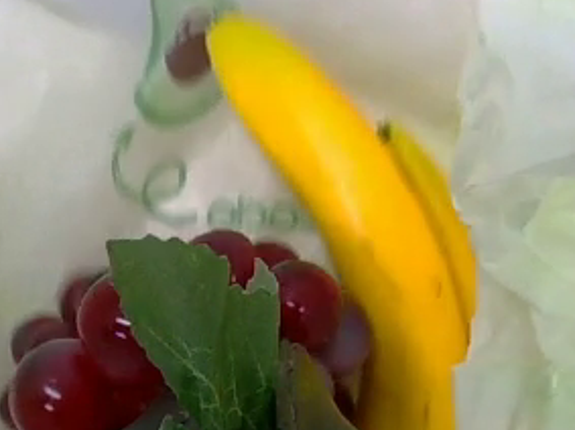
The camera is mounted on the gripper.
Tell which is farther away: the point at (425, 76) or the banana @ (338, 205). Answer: The point at (425, 76)
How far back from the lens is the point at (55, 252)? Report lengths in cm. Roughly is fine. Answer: 26 cm
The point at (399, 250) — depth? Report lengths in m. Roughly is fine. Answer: 0.21 m
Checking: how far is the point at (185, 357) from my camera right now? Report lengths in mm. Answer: 99 mm
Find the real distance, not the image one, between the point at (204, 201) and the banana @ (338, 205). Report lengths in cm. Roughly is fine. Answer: 6 cm
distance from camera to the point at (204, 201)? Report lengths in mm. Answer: 260 mm
